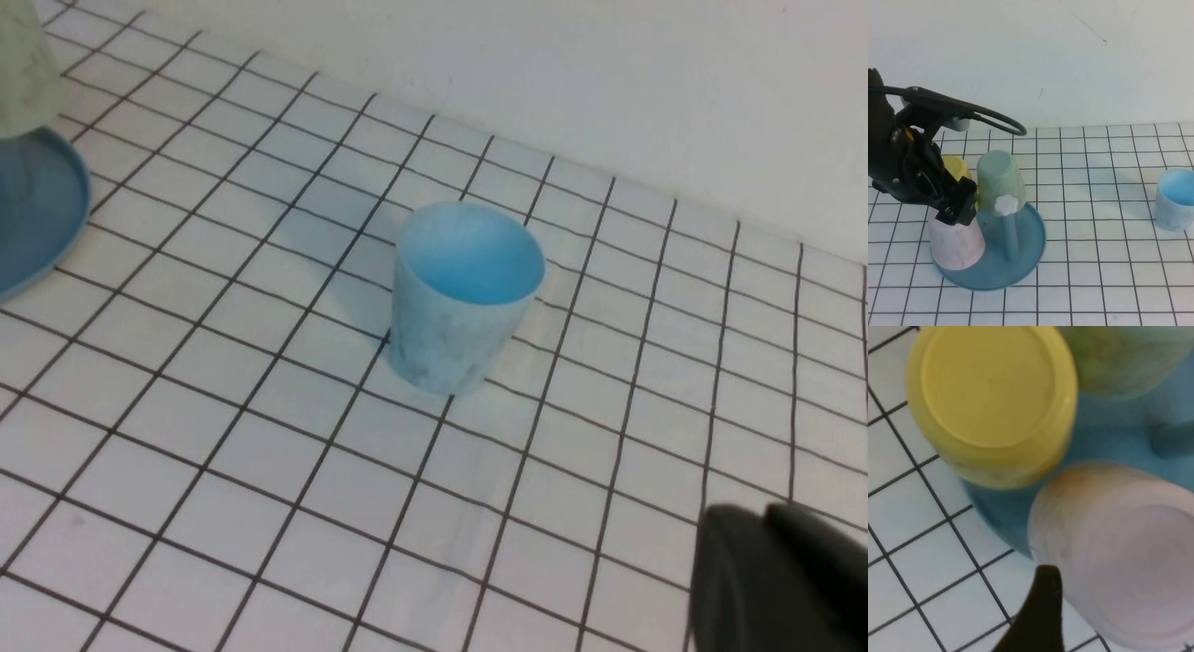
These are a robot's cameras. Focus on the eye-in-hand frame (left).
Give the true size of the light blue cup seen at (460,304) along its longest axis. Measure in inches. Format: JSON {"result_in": 4.1}
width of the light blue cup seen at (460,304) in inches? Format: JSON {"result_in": 2.6}
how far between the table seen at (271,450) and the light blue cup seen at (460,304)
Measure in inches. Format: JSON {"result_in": 4.7}
